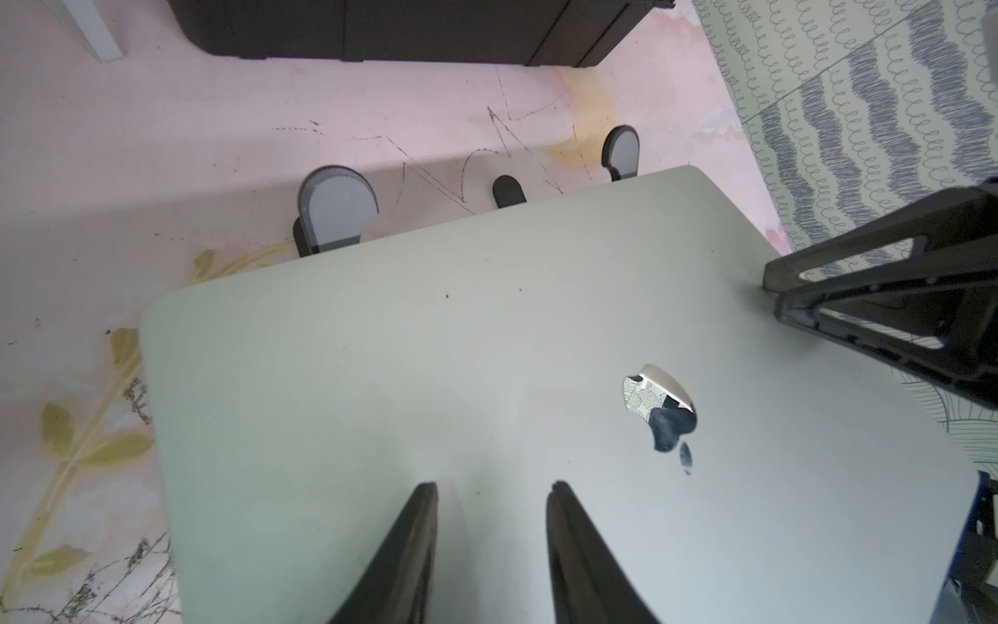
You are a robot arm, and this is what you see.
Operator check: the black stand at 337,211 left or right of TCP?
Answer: Left, I think.
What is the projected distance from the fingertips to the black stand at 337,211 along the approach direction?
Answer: Close to 7.6 cm.
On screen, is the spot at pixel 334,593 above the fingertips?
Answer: No.
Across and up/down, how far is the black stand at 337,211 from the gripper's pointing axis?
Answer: Move 6.1 cm left and 5.6 cm up.
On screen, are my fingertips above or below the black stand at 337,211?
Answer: The fingertips appear below the black stand at 337,211 in the image.
